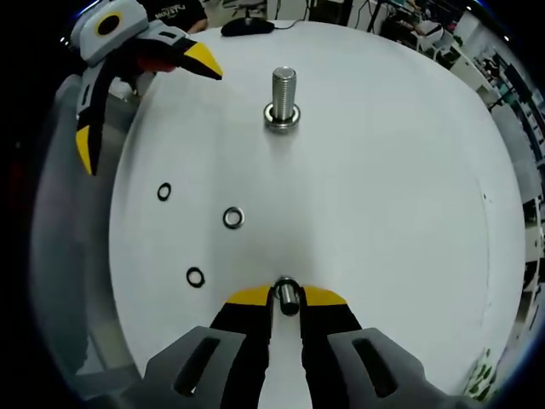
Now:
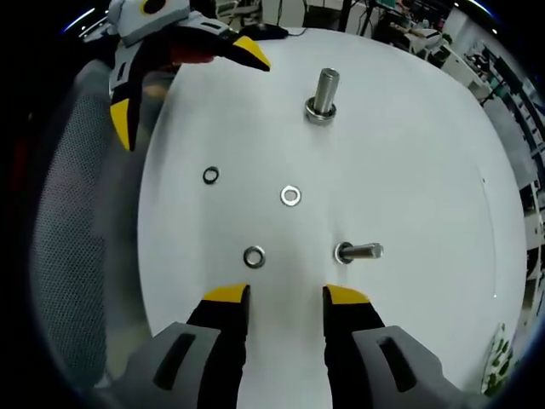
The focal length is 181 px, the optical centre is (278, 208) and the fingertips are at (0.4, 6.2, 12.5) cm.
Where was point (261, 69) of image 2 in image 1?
[214, 78]
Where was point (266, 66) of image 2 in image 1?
[217, 74]
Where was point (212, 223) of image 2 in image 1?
[163, 240]
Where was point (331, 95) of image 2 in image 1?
[291, 100]
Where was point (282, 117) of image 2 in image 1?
[242, 126]
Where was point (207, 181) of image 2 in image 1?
[161, 198]
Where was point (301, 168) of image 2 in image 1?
[253, 183]
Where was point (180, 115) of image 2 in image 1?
[151, 124]
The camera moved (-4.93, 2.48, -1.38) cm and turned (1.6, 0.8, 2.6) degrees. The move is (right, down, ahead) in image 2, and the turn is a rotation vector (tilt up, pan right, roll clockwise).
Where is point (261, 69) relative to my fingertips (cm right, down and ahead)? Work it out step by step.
In image 1: (214, 78)
Lens distortion: too large to triangulate
Depth ~ 13.9 cm
Right of the camera ~ -1.6 cm
Down from the camera ~ -13.7 cm
From the fingertips = (right, down, depth) - fingertips = (-1.6, -13.7, 13.9) - (0.4, 6.2, 12.5) = (-2.0, -19.9, 1.4) cm
Between the fingers? no
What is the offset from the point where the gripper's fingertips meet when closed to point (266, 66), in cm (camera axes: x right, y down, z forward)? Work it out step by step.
In image 1: (217, 74)
Lens distortion: too large to triangulate
Depth ~ 13.5 cm
Right of the camera ~ -1.2 cm
Down from the camera ~ -13.8 cm
From the fingertips = (right, down, depth) - fingertips = (-1.2, -13.8, 13.5) - (0.4, 6.2, 12.5) = (-1.6, -20.0, 1.0) cm
Between the fingers? no
